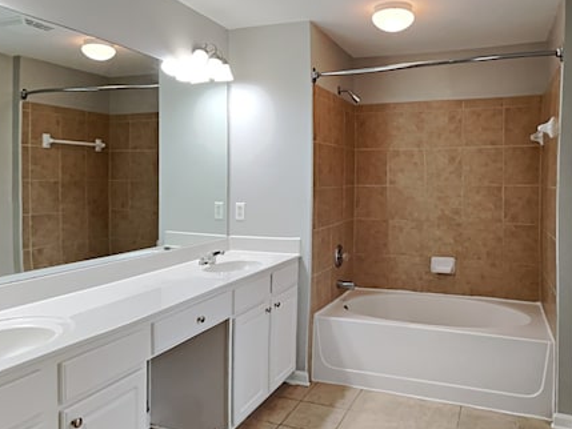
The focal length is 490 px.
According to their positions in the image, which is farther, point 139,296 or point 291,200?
point 291,200

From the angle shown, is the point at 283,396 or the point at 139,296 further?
the point at 283,396

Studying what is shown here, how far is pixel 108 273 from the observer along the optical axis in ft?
7.90

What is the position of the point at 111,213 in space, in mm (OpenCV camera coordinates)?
(-852, 1, 2500)

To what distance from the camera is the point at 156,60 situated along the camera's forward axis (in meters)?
2.73

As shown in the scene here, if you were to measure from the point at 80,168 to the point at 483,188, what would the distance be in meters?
2.73

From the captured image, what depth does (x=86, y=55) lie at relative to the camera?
233cm

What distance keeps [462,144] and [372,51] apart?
97 cm

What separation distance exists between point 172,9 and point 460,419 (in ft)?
9.15

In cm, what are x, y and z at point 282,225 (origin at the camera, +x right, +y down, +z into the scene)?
(-2, 8, 319)

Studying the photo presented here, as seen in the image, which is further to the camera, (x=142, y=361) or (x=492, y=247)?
(x=492, y=247)

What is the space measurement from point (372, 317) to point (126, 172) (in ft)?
6.09

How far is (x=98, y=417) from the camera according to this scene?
1.59 m

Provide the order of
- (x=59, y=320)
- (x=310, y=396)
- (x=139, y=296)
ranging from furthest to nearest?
(x=310, y=396)
(x=139, y=296)
(x=59, y=320)

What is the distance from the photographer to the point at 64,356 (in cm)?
146

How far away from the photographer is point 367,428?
2614 millimetres

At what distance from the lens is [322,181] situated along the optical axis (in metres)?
3.28

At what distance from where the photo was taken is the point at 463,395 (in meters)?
2.85

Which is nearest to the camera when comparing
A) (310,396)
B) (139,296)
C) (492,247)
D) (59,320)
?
(59,320)

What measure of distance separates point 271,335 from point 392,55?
2.34 metres

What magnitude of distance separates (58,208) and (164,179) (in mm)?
690

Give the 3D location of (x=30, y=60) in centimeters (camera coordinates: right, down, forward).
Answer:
(-102, -61, 210)

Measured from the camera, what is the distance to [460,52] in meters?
3.63
